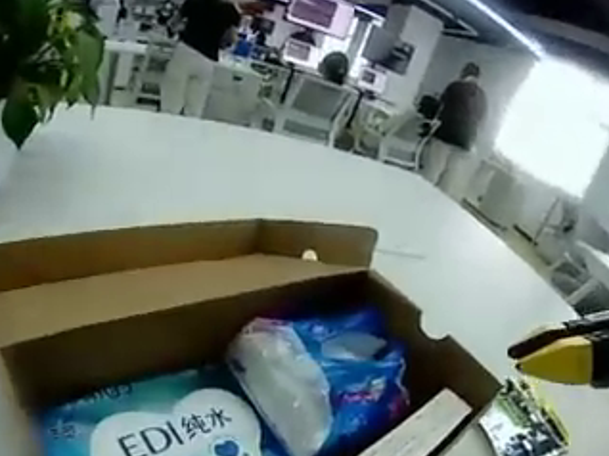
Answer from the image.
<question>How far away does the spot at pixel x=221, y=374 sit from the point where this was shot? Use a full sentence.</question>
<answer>From where the picture was taken, the spot at pixel x=221, y=374 is about 25.9 centimetres away.</answer>
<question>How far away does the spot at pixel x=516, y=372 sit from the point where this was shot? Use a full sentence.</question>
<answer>From where the picture was taken, the spot at pixel x=516, y=372 is about 45.2 centimetres away.</answer>
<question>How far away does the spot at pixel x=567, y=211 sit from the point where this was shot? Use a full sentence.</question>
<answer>From where the picture was taken, the spot at pixel x=567, y=211 is about 374.2 centimetres away.</answer>
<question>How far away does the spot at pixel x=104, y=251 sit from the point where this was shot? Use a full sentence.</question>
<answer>From where the picture was taken, the spot at pixel x=104, y=251 is about 32.4 centimetres away.</answer>
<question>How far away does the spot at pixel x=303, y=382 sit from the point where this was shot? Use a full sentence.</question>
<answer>From where the picture was taken, the spot at pixel x=303, y=382 is about 22.7 centimetres away.</answer>
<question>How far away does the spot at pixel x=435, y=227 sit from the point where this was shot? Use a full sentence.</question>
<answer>From where the picture was taken, the spot at pixel x=435, y=227 is about 86.1 centimetres away.</answer>
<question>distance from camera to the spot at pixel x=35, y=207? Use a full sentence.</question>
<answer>The scene depth at the spot at pixel x=35, y=207 is 41.8 centimetres.</answer>
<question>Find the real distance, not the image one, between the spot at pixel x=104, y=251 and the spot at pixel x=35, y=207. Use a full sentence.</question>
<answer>distance from the spot at pixel x=104, y=251 to the spot at pixel x=35, y=207 is roughly 18.8 centimetres</answer>
